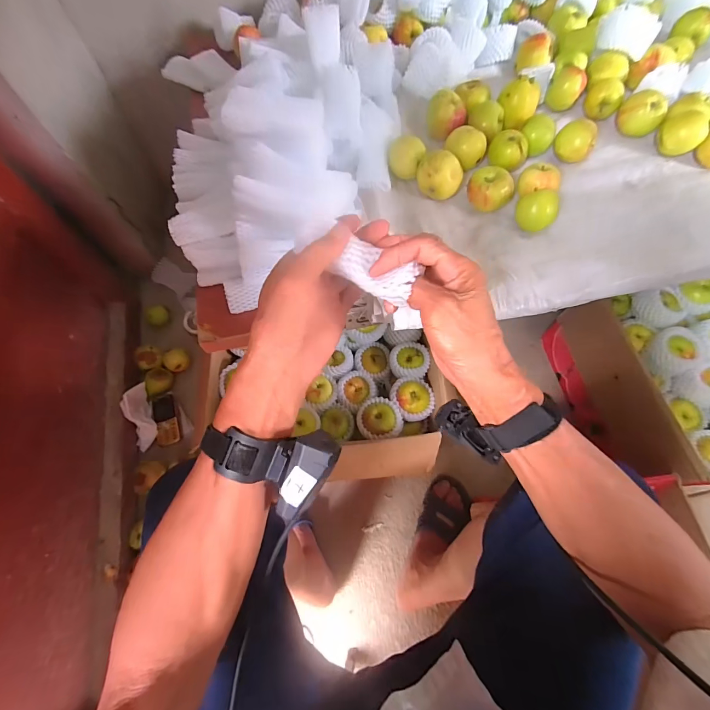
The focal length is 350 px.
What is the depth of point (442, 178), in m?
0.525
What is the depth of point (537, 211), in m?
0.503
